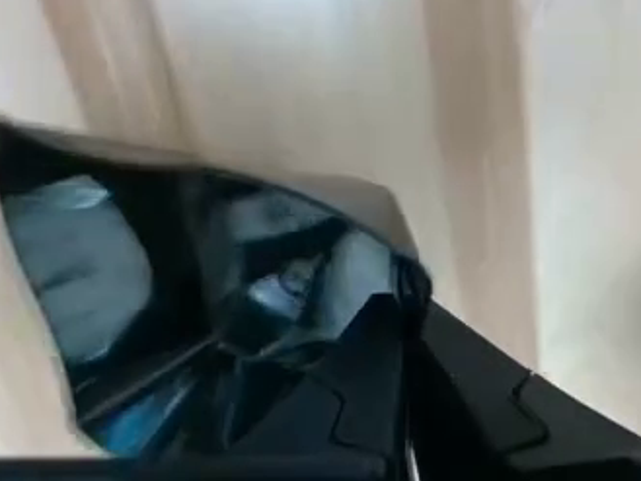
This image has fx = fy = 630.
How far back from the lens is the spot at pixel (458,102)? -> 138 mm or so.
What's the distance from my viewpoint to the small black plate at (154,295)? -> Estimated at 131 mm.
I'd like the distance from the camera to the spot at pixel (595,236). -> Approximately 147 mm.
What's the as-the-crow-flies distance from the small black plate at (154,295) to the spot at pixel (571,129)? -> That's roughly 96 mm.
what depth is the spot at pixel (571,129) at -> 137 mm from the camera.
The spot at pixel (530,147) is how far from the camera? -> Estimated at 140 mm.
